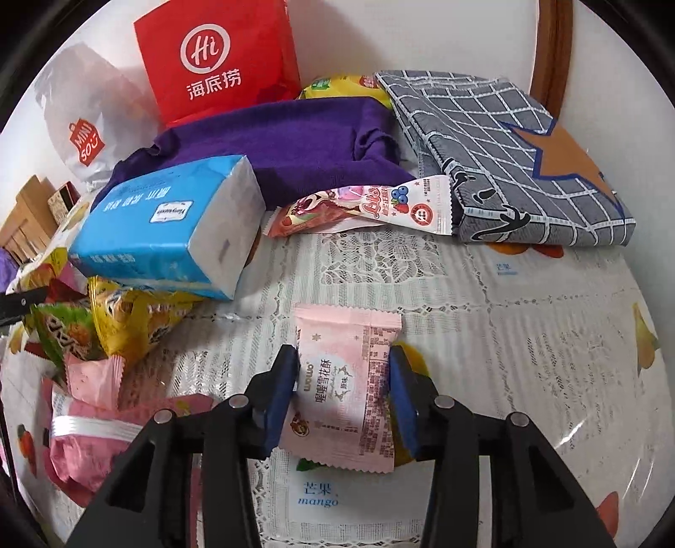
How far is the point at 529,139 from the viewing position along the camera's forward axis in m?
0.226

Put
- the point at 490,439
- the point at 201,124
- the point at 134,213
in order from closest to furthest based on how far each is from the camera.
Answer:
the point at 490,439, the point at 134,213, the point at 201,124

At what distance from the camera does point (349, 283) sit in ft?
0.499

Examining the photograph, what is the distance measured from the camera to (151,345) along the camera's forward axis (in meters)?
0.115

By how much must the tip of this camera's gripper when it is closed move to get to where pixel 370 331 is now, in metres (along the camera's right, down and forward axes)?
(0.012, -0.016, -0.011)

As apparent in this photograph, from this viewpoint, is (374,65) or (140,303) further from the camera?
(374,65)

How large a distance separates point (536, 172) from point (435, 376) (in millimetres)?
235

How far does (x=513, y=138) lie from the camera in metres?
0.229

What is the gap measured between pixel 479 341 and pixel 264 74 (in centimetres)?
38.8

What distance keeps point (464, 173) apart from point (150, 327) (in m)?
0.205

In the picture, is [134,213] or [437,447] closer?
[437,447]

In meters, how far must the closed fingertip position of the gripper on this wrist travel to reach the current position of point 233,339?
0.063

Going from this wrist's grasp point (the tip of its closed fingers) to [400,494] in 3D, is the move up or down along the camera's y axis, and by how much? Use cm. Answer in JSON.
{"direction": "down", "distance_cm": 5.3}

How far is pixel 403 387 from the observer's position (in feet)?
0.281

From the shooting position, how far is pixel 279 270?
0.528ft

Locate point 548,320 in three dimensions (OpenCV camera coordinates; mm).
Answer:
(131, 21, 127)

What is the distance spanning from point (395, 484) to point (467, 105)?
41.0 centimetres

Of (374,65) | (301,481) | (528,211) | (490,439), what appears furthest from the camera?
(374,65)

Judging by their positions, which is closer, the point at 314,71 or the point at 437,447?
the point at 437,447

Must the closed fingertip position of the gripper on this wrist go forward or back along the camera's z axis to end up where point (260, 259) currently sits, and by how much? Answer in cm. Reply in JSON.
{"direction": "forward", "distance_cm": 3.8}

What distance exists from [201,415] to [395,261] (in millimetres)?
134

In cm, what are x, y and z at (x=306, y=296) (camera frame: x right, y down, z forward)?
(-2.1, 0.6, 14.9)

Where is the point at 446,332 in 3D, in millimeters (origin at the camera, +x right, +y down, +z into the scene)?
(55, 25, 130)

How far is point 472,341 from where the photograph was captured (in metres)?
0.126

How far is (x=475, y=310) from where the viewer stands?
0.136 metres

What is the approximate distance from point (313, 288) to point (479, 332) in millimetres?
99

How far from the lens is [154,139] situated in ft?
0.913
